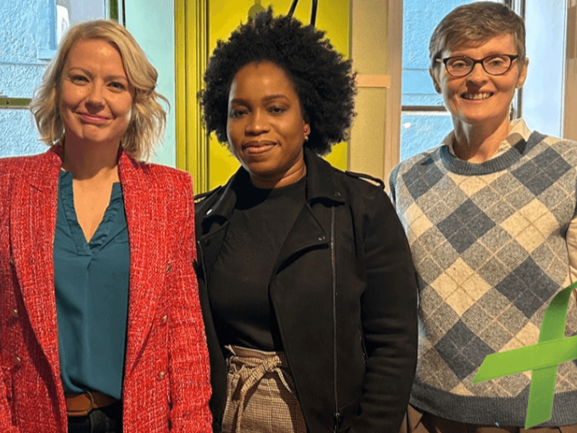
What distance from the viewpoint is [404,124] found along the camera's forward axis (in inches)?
120

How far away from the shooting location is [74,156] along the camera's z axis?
1.42 m

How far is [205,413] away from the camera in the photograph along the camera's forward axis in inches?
54.1

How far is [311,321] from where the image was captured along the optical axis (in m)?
1.40

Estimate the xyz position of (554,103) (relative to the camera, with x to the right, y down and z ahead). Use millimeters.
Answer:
(1322, -563, 3031)

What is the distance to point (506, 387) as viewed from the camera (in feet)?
4.81

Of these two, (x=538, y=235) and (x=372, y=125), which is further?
(x=372, y=125)

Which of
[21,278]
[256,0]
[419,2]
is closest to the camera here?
[21,278]

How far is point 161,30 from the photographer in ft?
8.16

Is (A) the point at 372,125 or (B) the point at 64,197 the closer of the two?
(B) the point at 64,197

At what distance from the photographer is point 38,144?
2668 millimetres

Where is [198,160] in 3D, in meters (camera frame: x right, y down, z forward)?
(-0.37, -0.23, 2.55)

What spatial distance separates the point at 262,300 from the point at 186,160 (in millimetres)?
1276

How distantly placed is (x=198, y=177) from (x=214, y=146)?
0.15m

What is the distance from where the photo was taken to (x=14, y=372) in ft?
4.28

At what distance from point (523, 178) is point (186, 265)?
0.86m

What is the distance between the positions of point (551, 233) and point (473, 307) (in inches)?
10.3

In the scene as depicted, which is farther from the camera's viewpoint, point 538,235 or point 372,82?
point 372,82

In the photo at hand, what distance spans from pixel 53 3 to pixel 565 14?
93.1 inches

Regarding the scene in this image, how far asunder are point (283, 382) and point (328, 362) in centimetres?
11

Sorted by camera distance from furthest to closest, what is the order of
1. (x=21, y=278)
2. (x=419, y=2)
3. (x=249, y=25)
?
(x=419, y=2), (x=249, y=25), (x=21, y=278)

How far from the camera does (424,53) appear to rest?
3.05 meters

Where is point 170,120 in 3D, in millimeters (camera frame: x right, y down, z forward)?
(-492, -397, 2535)
